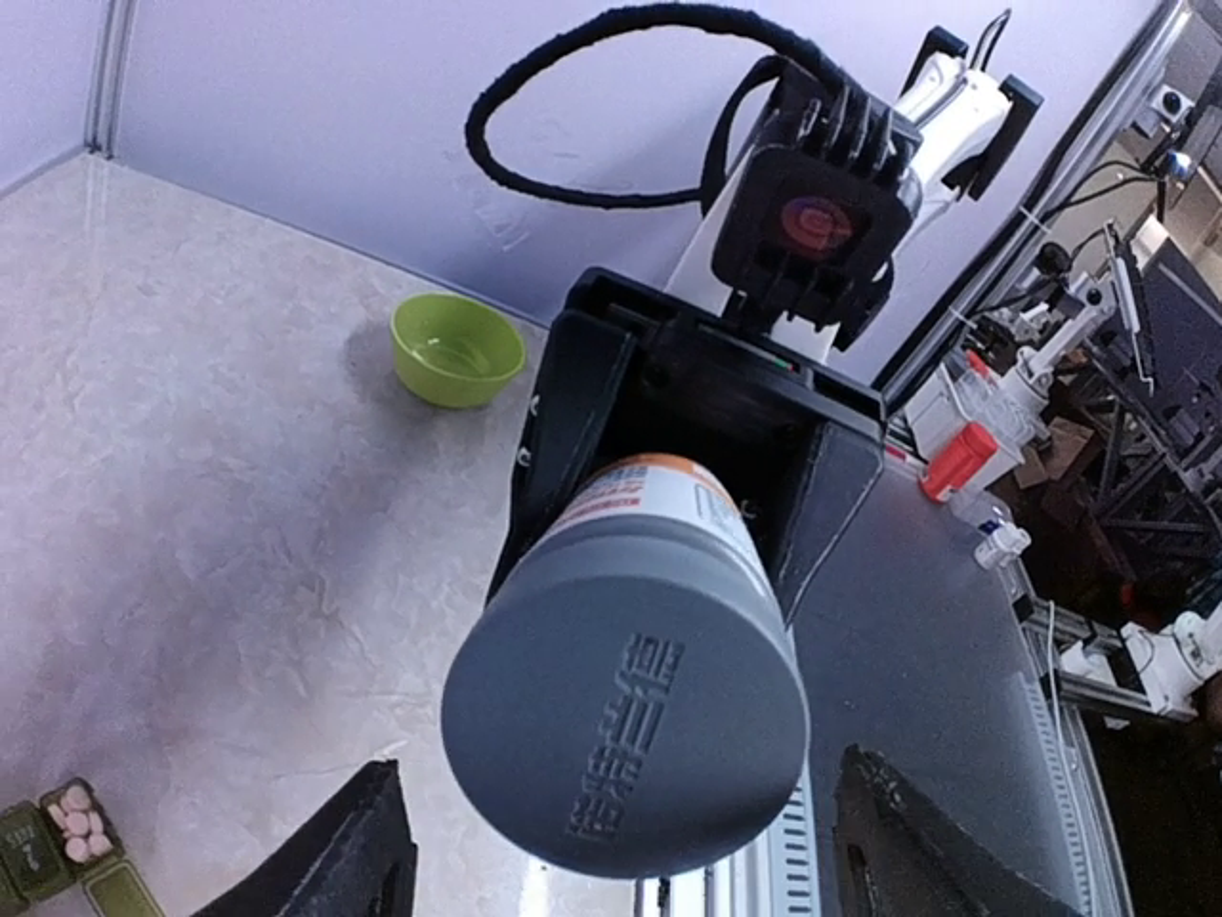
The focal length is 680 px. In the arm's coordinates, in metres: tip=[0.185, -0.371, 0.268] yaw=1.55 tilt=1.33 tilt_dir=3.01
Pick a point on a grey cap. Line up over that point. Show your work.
Grey cap: pixel (627, 709)
Going straight down, the gripper lands at: (621, 793)
Error right in the picture ≈ -0.008 m
Error up in the picture ≈ 0.004 m
Picture right, in the arm's axes = (cos(yaw), sin(yaw)) = (cos(1.55), sin(1.55)) = (0.021, 1.000)
Picture up, in the arm's axes = (-sin(yaw), cos(yaw)) = (-1.000, 0.021)
Move = error right × picture right + error up × picture up = -0.008 × (0.021, 1.000) + 0.004 × (-1.000, 0.021) = (-0.004, -0.008) m
Goal = tip + move = (0.185, -0.371) + (-0.004, -0.008) = (0.181, -0.379) m
Distance to move = √((-0.004)² + (-0.008)²) = 0.009 m
Lined up to begin with (within 0.02 m)? 0.009 < 0.02, so yes
